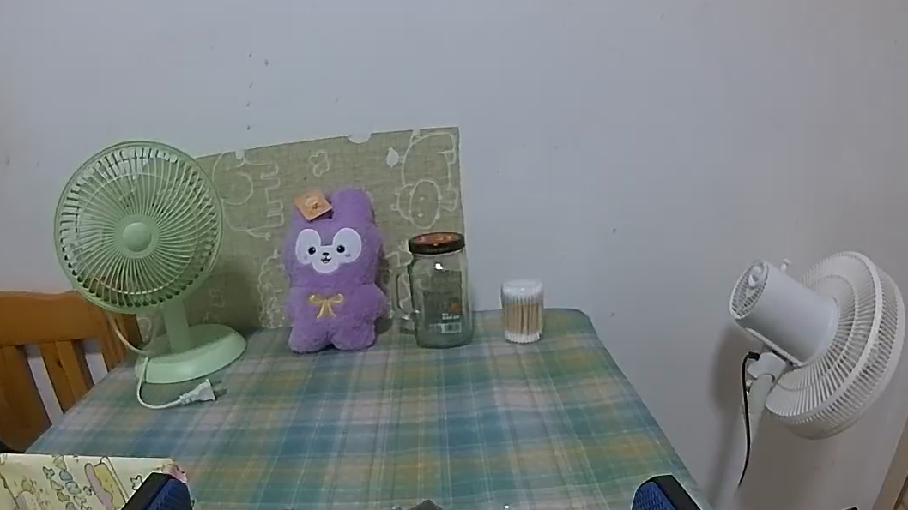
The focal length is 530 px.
Which side of the white floor fan would I tap, left or right as seen in the image, to move it farther from the purple plush?
(A) left
(B) right
A
Suppose a coordinate system puts the purple plush at a lower x than the white floor fan. Toward which image side, right or left, does x increase?
(A) right
(B) left
A
